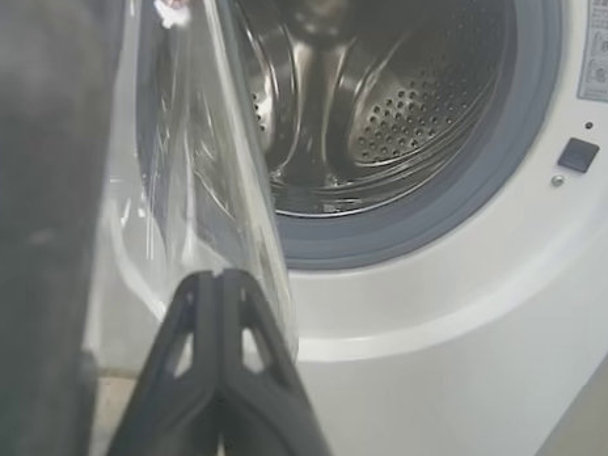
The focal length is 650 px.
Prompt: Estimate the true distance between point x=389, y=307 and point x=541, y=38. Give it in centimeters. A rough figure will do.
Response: Approximately 23 cm.

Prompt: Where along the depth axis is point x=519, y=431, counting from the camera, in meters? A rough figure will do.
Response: That's 0.57 m.

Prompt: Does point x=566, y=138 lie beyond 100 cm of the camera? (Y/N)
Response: N.

